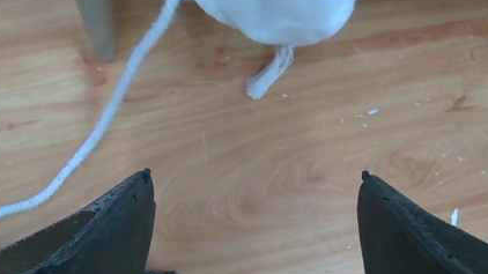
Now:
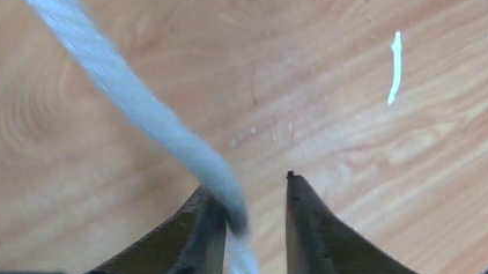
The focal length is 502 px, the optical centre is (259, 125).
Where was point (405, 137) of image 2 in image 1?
hidden
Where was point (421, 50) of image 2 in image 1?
[470, 223]
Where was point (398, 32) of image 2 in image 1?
[456, 209]
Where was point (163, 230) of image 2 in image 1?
on the gripper
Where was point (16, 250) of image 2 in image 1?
[215, 273]
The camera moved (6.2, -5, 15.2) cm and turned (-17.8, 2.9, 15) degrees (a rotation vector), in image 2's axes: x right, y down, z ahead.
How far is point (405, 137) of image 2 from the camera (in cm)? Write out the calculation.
Match in image 1: hidden, so can't triangulate
Depth by eye ≈ 23.3 cm
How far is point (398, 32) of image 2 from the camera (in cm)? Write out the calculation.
Match in image 1: (456, 209)
Lens distortion: small
With the camera's turn undone = (456, 209) rotated by (17.8, -2.9, -15) degrees = (424, 3)
Parallax in y = 3 - 32 = -29 px
Pixels from centre = 3 - 125 = -122 px
Depth = (focal length · move down - pixels from centre · move ahead) / parallax = (502 · (-5) - (-122) · 15.2) / (-29) = (-2510 - (-1854.4)) / (-29) = -655.6 / (-29) = 22.6 cm
